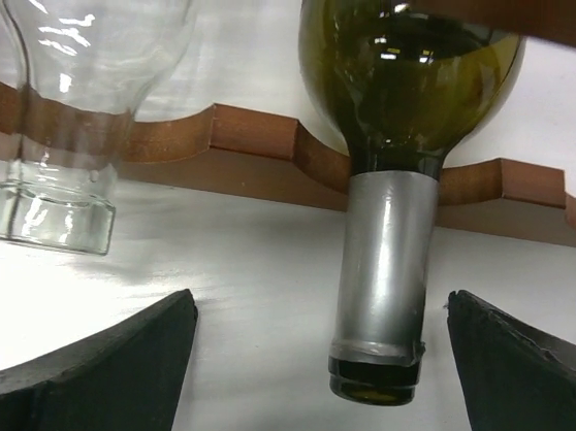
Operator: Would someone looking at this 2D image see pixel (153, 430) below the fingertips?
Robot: Yes.
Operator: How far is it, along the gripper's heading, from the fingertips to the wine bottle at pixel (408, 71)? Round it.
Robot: Approx. 4 centimetres.
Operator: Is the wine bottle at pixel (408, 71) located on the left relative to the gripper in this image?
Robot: No.
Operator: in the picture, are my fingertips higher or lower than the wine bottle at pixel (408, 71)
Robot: Lower.
